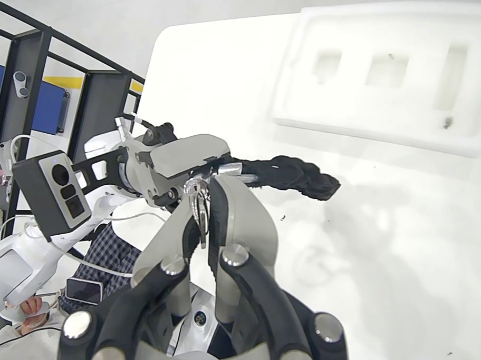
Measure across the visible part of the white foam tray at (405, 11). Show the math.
Real span: about 20.9 cm
Opposite edges: (386, 142), (410, 2)
Span in pixels = sqrt((410 - 386)^2 + (142 - 2)^2) = 142 px
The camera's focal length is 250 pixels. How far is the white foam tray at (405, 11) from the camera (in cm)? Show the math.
Distance = focal length * real span / span in pixels = 250 * 20.9 / 142 = 36.8 cm
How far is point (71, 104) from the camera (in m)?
2.003
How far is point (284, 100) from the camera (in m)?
0.444
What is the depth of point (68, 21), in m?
2.151
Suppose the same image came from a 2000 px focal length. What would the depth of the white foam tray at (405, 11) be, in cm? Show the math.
Distance = focal length * real span / span in pixels = 2000 * 20.9 / 142 = 294.4 cm
